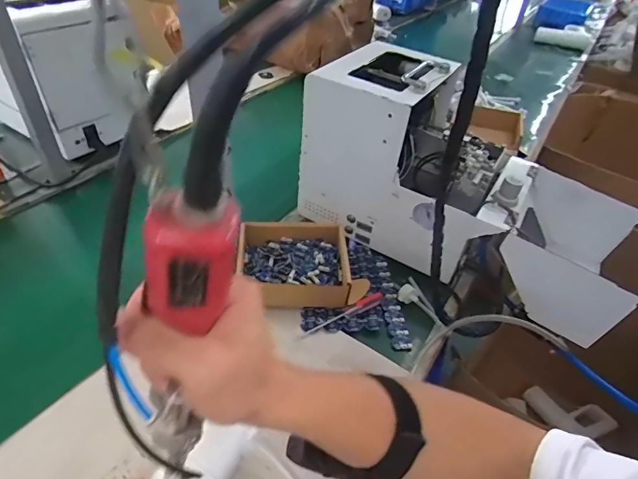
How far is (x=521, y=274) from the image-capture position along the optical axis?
58.2 centimetres

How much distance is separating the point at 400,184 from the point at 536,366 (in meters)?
0.916

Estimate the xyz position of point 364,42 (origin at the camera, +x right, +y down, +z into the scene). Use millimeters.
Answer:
(145, -630, 1332)

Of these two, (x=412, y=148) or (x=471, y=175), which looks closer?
(x=471, y=175)

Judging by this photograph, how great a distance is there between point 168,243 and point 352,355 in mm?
437

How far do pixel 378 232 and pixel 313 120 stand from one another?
207mm

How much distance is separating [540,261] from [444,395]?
30.5 cm

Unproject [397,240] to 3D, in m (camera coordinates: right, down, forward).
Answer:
(0.126, 0.002, 0.669)

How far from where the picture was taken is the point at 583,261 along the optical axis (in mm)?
772

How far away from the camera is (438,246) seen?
0.448 m

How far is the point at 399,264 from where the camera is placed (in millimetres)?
693

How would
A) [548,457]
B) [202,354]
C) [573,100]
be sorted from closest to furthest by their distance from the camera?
1. [202,354]
2. [548,457]
3. [573,100]

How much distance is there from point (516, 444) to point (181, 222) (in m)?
0.312

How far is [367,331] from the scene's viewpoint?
1.941ft

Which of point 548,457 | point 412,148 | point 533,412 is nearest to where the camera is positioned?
point 548,457

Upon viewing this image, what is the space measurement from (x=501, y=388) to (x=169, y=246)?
1399 mm

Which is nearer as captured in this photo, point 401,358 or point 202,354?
point 202,354

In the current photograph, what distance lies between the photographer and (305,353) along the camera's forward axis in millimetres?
570

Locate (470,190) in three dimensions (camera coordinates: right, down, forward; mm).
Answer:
(213, -69, 585)

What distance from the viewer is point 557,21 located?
68.26 inches

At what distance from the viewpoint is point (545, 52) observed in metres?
1.815

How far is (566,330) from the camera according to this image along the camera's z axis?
1.969 ft

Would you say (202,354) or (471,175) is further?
(471,175)
